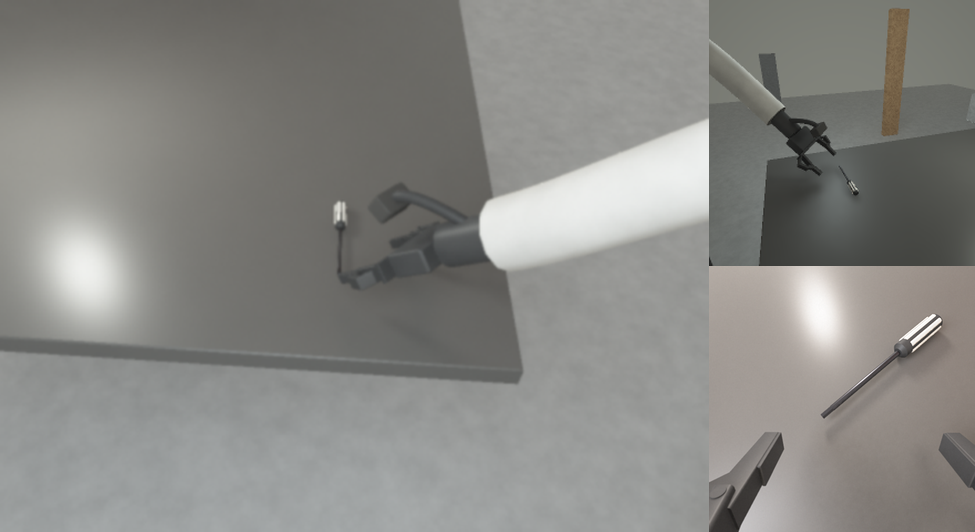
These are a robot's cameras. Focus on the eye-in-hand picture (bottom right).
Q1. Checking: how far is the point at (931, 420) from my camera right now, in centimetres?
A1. about 11.9 cm

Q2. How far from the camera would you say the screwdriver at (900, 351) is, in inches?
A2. about 5.3 in

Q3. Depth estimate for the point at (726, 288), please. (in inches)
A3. about 9.1 in

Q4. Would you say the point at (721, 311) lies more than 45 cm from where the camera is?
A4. no

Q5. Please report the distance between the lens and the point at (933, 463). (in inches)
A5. about 4.2 in

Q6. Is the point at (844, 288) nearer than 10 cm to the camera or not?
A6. no

